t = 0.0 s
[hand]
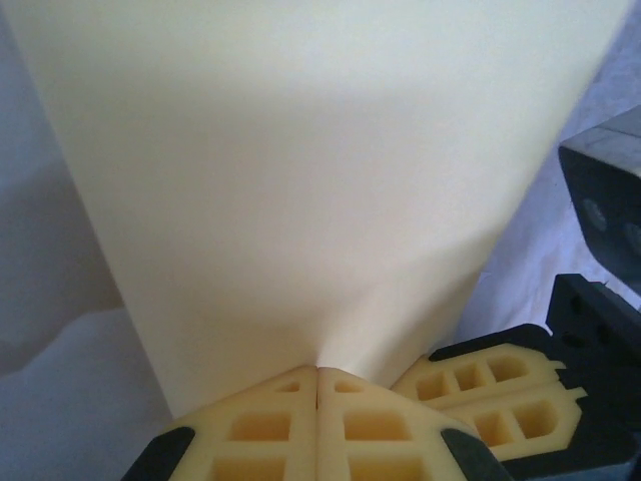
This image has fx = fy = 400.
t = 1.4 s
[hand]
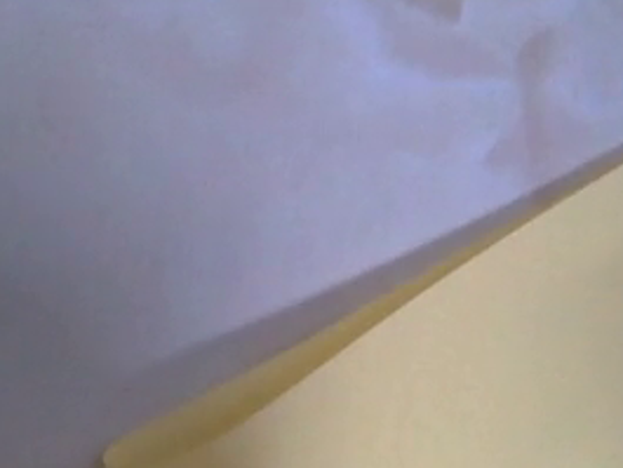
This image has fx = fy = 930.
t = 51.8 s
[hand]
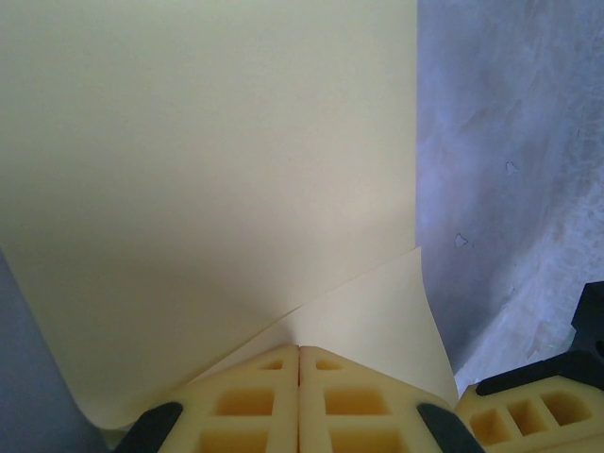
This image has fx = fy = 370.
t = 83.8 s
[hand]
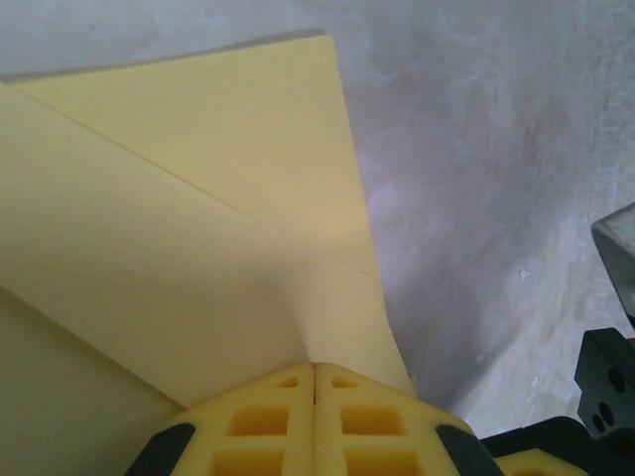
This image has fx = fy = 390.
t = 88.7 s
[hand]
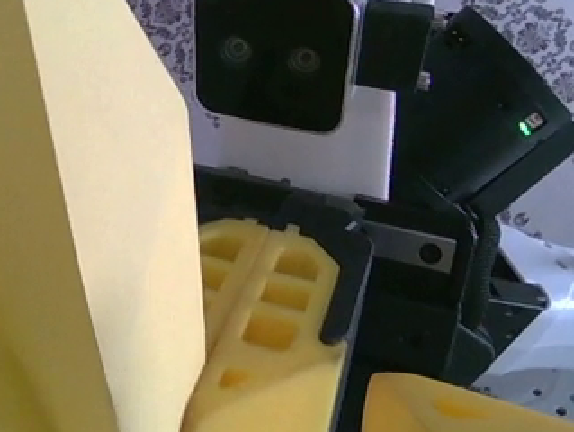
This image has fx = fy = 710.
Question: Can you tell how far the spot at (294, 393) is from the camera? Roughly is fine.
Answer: 15 cm.

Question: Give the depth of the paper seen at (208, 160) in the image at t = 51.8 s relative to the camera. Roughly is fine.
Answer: 7 cm.

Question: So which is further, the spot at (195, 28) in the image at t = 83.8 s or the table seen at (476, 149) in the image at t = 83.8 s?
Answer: The table seen at (476, 149) in the image at t = 83.8 s.

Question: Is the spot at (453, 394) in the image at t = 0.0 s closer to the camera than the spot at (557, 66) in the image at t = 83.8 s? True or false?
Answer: True.

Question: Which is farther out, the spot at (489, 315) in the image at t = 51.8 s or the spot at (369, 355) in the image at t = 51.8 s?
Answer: The spot at (489, 315) in the image at t = 51.8 s.

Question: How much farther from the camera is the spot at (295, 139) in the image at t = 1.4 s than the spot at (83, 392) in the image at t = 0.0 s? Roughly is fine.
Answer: 2 cm.

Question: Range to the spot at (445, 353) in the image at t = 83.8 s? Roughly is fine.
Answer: 14 cm.

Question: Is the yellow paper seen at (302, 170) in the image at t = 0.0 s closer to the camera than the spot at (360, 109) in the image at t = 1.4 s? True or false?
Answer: True.

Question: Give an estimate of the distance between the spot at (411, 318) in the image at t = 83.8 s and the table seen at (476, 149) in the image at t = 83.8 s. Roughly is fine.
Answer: 7 cm.

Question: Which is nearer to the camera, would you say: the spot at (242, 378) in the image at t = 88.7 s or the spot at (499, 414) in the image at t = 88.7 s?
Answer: The spot at (499, 414) in the image at t = 88.7 s.

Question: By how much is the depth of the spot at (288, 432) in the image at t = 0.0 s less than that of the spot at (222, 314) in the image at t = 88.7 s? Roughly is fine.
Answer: 9 cm.

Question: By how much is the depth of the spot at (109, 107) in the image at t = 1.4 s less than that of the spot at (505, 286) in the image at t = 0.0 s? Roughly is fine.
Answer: 11 cm.

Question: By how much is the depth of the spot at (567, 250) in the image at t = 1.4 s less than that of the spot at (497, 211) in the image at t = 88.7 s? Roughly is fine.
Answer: 17 cm.

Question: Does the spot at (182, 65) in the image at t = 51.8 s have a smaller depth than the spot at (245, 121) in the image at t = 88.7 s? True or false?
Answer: True.

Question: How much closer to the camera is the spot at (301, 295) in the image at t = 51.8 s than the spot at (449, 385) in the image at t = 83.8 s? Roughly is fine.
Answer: 6 cm.

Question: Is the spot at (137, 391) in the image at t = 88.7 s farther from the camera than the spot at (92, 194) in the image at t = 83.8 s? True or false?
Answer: True.

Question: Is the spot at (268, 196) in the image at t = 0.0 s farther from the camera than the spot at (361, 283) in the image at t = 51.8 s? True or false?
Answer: False.

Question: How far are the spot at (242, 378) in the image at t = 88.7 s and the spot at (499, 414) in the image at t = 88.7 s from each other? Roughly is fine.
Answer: 7 cm.

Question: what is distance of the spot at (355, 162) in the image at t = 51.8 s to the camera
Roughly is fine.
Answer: 10 cm.

